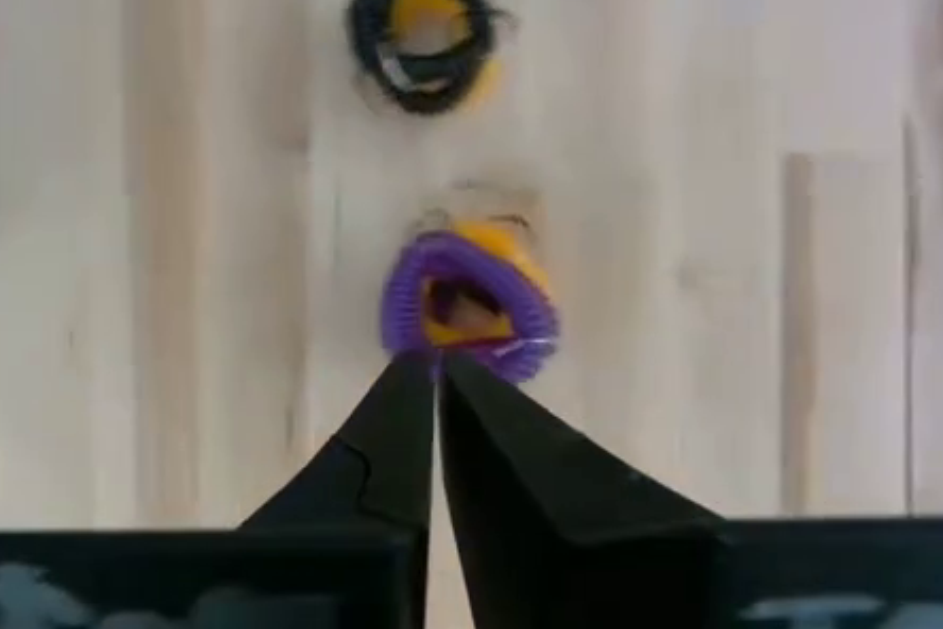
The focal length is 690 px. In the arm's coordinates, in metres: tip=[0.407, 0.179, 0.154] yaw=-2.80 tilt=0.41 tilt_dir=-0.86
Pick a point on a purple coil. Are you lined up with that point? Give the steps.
Purple coil: pixel (440, 258)
Spot straight below the gripper: (470, 332)
Gap right in the picture ≈ -0.010 m
Gap up in the picture ≈ 0.026 m
Picture right, in the arm's axes = (cos(yaw), sin(yaw)) = (cos(-2.80), sin(-2.80)) = (-0.942, -0.335)
Picture up, in the arm's axes = (-sin(yaw), cos(yaw)) = (0.335, -0.942)
Move = gap right × picture right + gap up × picture up = -0.010 × (-0.942, -0.335) + 0.026 × (0.335, -0.942) = (0.018, -0.021) m
Target = tip + move = (0.407, 0.179) + (0.018, -0.021) = (0.425, 0.158) m
Length of the move = √(0.018² + (-0.021)²) = 0.028 m
Lined up (within 0.02 m)? 0.028 ≥ 0.02, so no
